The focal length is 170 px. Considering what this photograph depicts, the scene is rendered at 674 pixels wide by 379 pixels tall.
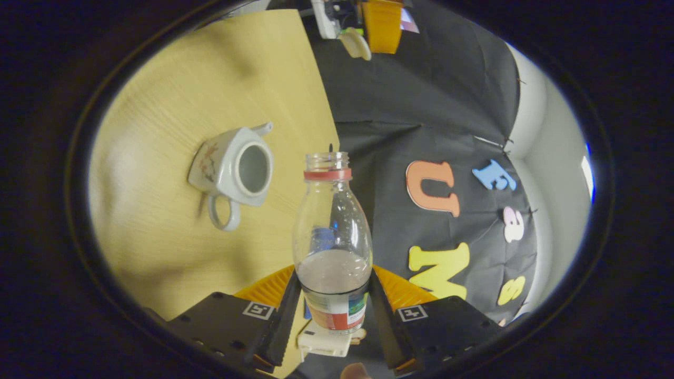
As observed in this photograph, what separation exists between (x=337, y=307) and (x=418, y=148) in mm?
988

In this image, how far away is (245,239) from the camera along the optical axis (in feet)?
0.71

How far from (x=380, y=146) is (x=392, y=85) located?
43.5cm

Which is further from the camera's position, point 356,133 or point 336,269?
point 356,133

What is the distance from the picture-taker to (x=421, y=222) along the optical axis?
25.47 inches

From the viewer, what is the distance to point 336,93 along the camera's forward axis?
834mm

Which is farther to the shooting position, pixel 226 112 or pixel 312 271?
pixel 226 112

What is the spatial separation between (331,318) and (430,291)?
617 mm

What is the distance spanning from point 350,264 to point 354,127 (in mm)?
1068

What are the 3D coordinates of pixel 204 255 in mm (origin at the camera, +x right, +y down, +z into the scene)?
(-150, 78, 131)

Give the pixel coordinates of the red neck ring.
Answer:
(328,175)

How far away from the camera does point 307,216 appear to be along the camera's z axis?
3.90 inches

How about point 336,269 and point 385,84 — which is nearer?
point 336,269

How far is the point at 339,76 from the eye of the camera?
0.72 metres

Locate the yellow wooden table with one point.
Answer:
(158, 105)

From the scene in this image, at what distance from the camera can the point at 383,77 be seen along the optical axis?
0.70 m

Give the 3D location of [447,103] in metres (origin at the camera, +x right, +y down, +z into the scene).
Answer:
(0.712, -0.665, 0.778)

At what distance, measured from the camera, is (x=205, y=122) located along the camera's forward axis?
0.12 meters

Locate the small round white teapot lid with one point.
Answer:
(355, 43)

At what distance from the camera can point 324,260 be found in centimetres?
9.4
